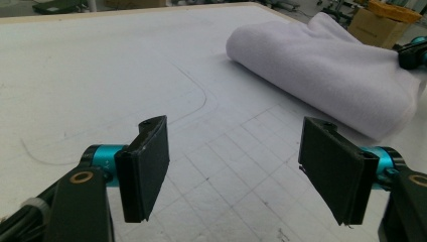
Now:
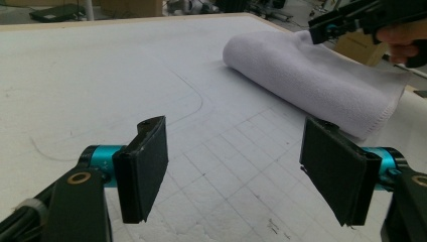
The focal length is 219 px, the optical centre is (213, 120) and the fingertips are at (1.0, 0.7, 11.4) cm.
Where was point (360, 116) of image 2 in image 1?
[376, 116]
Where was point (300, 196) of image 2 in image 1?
[312, 202]
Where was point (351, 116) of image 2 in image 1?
[367, 116]
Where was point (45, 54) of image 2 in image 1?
[40, 49]
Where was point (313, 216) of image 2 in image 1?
[327, 225]
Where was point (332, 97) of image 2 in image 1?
[345, 97]
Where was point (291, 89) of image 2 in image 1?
[300, 84]
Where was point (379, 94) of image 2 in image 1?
[397, 91]
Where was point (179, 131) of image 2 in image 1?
[181, 131]
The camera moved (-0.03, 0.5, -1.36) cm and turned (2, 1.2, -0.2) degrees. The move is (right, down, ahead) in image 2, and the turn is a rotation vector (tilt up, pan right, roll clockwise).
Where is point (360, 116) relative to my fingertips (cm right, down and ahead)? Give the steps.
In image 1: (376, 116)
Lens distortion: small
Corrected for the turn = (376, 116) rotated by (-2, -1.2, 0.2) degrees = (369, 124)
Shift in x = 369 - 360 = 9 px, too small to triangulate
Estimated depth ≈ 19.7 cm
Right of the camera = (x - centre x) × depth / focal length = (360 - 213) × 19.7 / 219 = 13.2 cm
Down from the camera = (y - centre y) × depth / focal length = (116 - 120) × 19.7 / 219 = -0.4 cm
Offset = (right, down, depth) - fingertips = (13.2, -0.4, 19.7) - (1.0, 0.7, 11.4) = (12.2, -1.1, 8.3) cm
Between the fingers? no
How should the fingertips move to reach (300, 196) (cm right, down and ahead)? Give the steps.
In image 1: (312, 202)
Lens distortion: small
Corrected for the turn = (312, 202) rotated by (-2, -1.2, 0.2) degrees = (308, 210)
Shift in y = 210 - 196 = 14 px
Pixels from centre = 210 - 120 = 90 px
Depth = (focal length × move down - pixels from centre × move ahead) / shift = (219 × 0.5 - 90 × (-1.36)) / 14 = (109.5 - (-122.4)) / 14 = 231.9 / 14 = 16.6 cm
Right of the camera = (x - centre x) × depth / focal length = (300 - 213) × 16.6 / 219 = 6.6 cm
Down from the camera = (y - centre y) × depth / focal length = (196 - 120) × 16.6 / 219 = 5.8 cm
Offset = (right, down, depth) - fingertips = (6.6, 5.8, 16.6) - (1.0, 0.7, 11.4) = (5.6, 5.1, 5.2) cm
Between the fingers? no
